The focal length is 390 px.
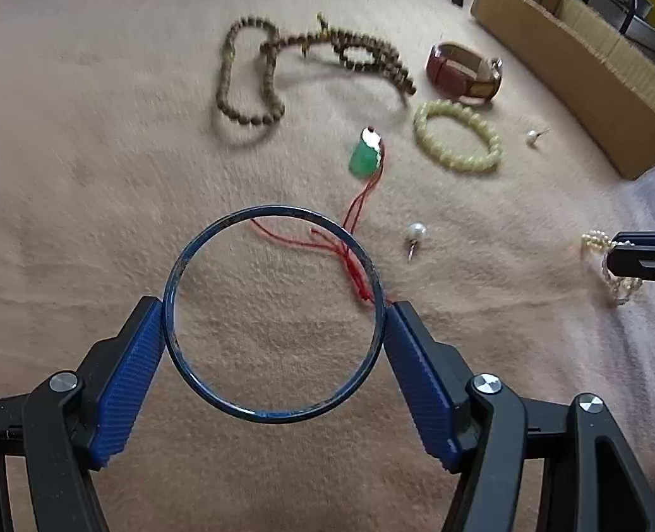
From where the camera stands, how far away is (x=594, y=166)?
251 mm

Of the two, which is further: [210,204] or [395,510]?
[210,204]

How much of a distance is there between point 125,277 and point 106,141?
8.8cm

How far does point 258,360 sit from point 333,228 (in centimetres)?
6.1

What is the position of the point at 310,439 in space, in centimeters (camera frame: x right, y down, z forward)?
(-0.5, 6.7, 13.9)

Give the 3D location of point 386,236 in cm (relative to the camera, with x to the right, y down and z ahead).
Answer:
(2.9, -1.4, 18.8)

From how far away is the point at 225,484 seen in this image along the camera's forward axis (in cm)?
12.5

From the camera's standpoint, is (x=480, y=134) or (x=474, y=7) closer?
(x=480, y=134)

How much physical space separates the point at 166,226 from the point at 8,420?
0.122 meters

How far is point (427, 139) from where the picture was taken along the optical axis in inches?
8.63

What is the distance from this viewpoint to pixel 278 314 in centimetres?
16.1

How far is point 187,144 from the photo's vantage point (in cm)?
19.2

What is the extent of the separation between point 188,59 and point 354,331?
0.693ft

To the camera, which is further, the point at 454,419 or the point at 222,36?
the point at 222,36

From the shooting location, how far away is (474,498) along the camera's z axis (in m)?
0.054

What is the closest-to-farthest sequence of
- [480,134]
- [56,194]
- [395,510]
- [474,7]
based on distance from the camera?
1. [395,510]
2. [56,194]
3. [480,134]
4. [474,7]

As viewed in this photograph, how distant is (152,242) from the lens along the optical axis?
0.535 feet

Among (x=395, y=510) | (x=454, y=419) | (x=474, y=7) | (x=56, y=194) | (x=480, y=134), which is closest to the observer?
(x=454, y=419)

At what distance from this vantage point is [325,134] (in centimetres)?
21.3

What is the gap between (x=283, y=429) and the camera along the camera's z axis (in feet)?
0.457

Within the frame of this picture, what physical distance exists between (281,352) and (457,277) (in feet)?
0.300

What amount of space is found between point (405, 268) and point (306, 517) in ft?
0.384

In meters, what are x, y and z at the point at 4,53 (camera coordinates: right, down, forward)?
(-0.271, -0.172, 0.206)
